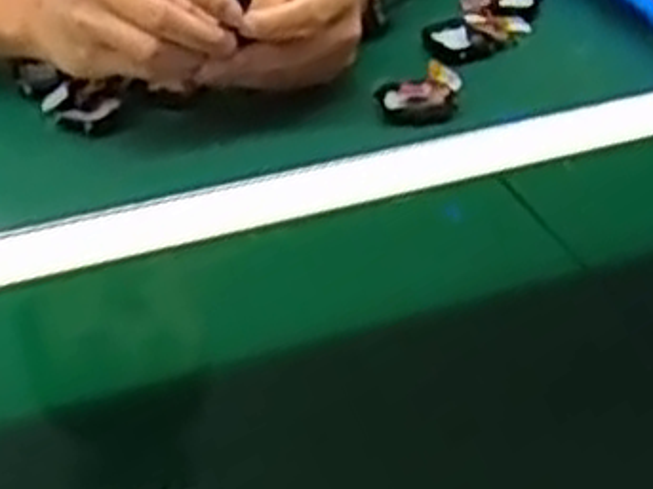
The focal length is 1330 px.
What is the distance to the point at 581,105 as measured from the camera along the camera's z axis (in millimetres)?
814

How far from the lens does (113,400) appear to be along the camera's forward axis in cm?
120.4

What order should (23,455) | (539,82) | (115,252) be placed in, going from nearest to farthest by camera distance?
(115,252) → (539,82) → (23,455)

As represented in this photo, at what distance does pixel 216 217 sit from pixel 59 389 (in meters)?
0.471

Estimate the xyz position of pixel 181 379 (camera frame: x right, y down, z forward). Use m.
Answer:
(-0.129, 0.121, 1.200)

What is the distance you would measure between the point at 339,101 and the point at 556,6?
207 mm

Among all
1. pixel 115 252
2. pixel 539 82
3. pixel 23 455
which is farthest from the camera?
pixel 23 455

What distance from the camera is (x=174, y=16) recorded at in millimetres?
742

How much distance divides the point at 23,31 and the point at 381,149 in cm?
23.0

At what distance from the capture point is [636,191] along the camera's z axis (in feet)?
2.444

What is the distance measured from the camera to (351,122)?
0.801 metres

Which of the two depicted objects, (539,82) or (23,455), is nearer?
(539,82)

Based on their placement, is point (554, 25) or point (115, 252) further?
point (554, 25)

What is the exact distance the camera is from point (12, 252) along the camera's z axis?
757 millimetres

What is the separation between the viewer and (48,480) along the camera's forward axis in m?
1.095

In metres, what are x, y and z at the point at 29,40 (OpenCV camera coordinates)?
(-0.180, -0.124, 0.812)

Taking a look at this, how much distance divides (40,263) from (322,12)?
8.41 inches

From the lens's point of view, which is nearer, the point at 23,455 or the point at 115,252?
the point at 115,252

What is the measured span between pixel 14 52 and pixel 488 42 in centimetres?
30.1

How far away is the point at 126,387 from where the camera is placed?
1.202m

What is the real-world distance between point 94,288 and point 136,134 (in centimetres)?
37.4

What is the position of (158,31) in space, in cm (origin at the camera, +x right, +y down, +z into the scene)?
(-9.3, -11.9, 74.3)

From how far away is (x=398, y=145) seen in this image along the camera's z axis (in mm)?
782
